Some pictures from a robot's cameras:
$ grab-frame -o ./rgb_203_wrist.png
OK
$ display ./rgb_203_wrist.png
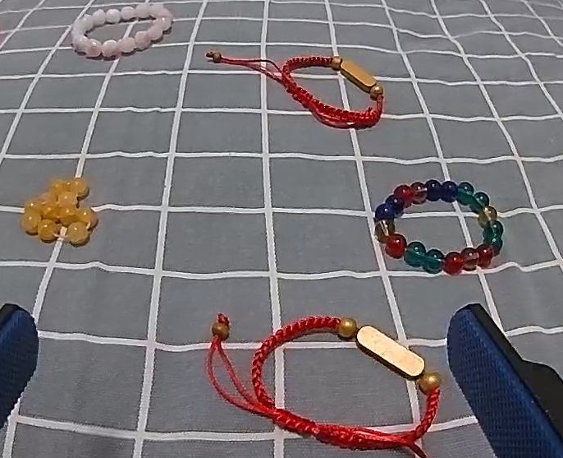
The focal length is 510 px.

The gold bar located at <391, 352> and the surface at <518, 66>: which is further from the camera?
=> The surface at <518, 66> lies farther out.
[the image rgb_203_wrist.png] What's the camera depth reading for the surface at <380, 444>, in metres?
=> Its depth is about 0.164 meters.
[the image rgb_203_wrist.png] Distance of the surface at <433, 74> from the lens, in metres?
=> That's 0.325 meters.
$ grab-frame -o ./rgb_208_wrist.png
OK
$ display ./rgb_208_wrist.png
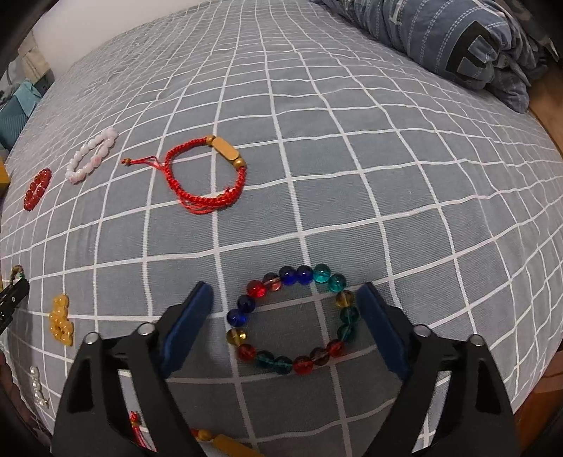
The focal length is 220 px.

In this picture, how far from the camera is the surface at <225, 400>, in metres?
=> Looks like 0.082 meters.
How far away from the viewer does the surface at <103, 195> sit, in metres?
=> It's about 0.133 meters away.
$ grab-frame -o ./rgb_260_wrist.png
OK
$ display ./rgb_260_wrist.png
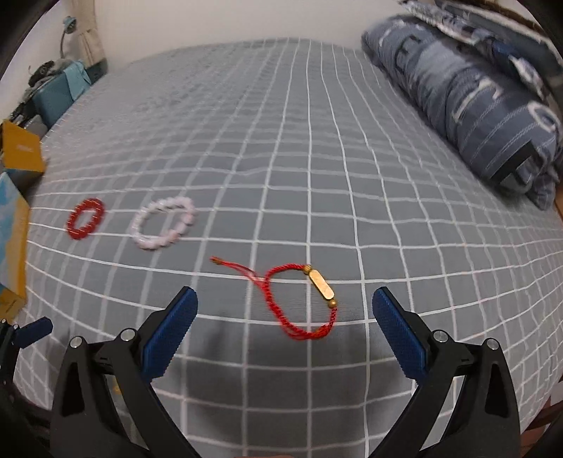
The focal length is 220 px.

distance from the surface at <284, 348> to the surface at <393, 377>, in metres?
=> Just about 0.098 meters.
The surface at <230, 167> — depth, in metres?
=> I'd estimate 0.272 meters.
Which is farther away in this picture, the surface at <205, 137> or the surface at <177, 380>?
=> The surface at <205, 137> is further.
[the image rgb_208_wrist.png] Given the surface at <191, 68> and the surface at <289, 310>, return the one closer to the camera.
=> The surface at <289, 310> is in front.
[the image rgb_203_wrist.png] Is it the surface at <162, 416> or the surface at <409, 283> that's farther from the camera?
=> It would be the surface at <409, 283>.
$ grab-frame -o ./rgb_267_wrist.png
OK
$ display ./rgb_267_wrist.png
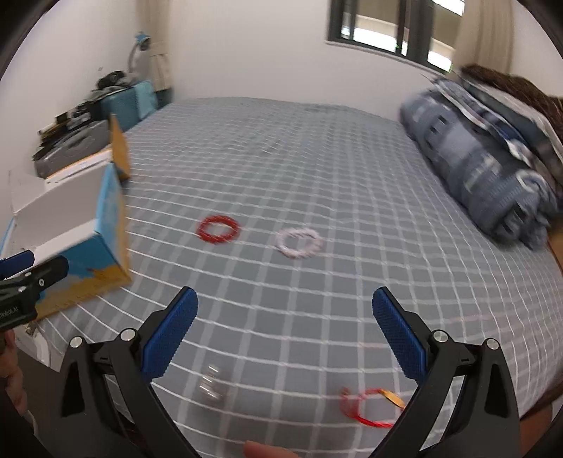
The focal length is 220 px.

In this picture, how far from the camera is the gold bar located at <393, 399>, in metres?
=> Close to 0.177 meters.
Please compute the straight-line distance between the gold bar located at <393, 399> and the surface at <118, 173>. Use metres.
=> Close to 0.707 meters.
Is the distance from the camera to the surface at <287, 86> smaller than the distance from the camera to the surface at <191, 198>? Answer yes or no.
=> no
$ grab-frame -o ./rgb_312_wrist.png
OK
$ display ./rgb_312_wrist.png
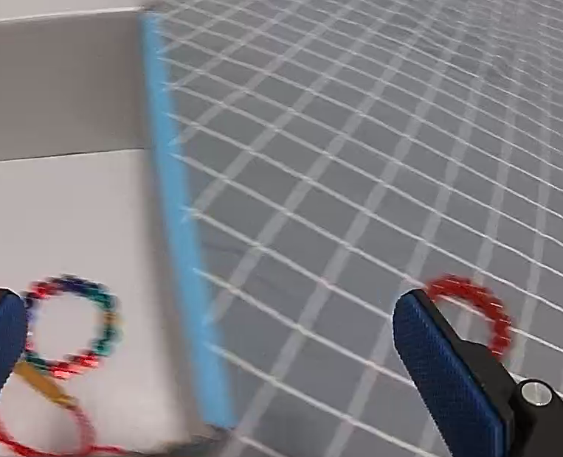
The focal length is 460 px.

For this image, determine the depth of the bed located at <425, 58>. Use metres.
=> Maybe 0.512 meters.
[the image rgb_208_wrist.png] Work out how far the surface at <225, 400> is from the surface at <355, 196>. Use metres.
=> The distance is about 0.141 meters.
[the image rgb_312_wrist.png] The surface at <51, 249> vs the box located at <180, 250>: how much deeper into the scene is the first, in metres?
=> Looks like 0.109 meters.
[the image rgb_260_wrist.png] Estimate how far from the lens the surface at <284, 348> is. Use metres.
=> 0.151 meters from the camera.
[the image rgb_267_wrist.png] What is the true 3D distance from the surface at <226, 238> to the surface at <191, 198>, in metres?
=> About 0.168 meters apart.
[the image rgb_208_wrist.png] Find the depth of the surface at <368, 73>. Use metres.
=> 0.208 meters or so.
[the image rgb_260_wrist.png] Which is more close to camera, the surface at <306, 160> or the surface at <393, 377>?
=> That's the surface at <393, 377>.
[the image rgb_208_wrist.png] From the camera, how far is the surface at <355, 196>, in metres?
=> Somewhere near 0.131 meters.
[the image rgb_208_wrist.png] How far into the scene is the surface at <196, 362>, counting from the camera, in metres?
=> It's roughly 0.092 meters from the lens.
